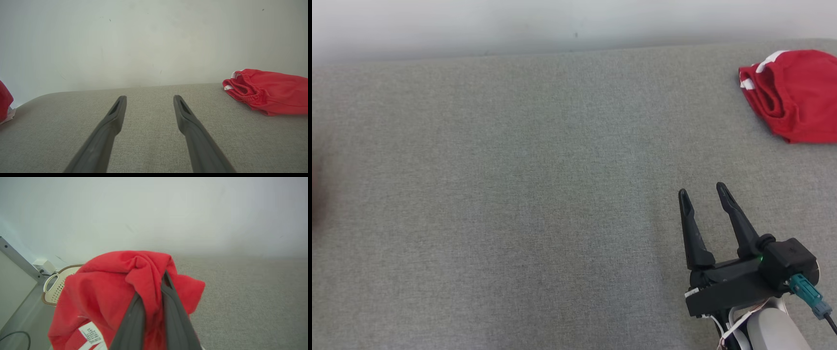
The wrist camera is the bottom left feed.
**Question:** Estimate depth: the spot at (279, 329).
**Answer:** about 179 mm

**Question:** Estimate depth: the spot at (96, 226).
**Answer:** about 401 mm

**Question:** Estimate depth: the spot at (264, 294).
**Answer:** about 226 mm

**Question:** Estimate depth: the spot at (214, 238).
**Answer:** about 372 mm

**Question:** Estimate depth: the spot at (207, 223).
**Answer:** about 344 mm

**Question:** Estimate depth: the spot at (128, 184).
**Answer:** about 307 mm

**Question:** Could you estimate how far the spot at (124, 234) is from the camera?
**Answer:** about 409 mm

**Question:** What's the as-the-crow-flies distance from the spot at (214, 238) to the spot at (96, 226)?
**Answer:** about 396 mm

